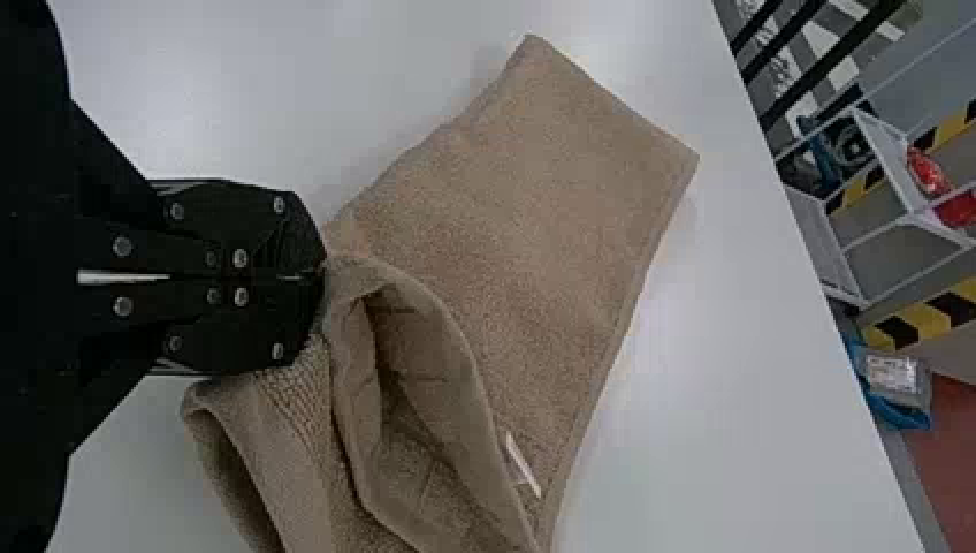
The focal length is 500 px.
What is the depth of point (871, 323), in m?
1.93
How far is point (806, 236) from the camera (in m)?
2.04
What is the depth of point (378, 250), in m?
0.26
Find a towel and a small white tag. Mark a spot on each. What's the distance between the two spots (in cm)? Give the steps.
Towel: at (392, 445), depth: about 21.6 cm
Small white tag: at (519, 461), depth: about 23.6 cm
Difference in the image plane: about 5.8 cm
Depth difference = 23.6 - 21.6 = 2.0 cm
Straight-line distance = sqrt(difference in the image plane^2 + depth difference^2) = sqrt(5.8^2 + 2.0^2) = 6.1 cm
